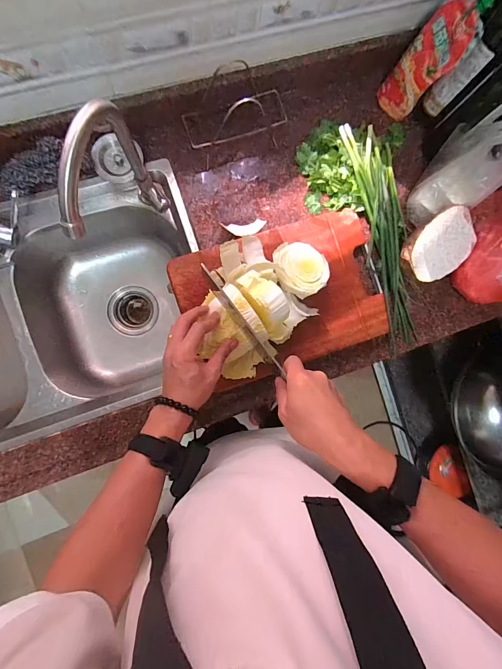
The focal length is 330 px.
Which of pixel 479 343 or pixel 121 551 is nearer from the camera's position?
pixel 121 551

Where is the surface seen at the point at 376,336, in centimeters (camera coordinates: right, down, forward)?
(22.9, 0.3, 59.6)

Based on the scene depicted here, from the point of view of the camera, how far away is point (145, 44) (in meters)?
0.444

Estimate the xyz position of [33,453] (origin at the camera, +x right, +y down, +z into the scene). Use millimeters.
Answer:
(-362, 198, 545)

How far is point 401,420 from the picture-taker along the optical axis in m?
1.388

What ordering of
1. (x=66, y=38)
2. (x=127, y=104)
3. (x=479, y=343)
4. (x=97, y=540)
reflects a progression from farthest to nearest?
(x=479, y=343) > (x=127, y=104) > (x=66, y=38) > (x=97, y=540)

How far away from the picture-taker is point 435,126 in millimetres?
599

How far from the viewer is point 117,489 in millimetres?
364

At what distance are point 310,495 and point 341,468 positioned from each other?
56 mm

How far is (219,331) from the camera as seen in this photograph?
48.5 cm

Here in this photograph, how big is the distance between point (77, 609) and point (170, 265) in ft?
1.473

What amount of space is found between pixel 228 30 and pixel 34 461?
28.77 inches

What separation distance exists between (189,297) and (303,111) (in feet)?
1.336

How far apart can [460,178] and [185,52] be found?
18.83 inches

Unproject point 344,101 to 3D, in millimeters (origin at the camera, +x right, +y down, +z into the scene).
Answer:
(177, -443, 622)

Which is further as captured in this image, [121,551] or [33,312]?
[33,312]

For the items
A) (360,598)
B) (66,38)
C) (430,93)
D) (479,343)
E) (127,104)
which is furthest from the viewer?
(479,343)

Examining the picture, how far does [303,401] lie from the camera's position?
1.194ft

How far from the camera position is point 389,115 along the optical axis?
24.80 inches

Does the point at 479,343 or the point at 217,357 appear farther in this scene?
the point at 479,343

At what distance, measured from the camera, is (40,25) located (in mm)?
384

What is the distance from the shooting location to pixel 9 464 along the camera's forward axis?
54.0 cm

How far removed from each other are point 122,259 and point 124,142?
0.332 meters
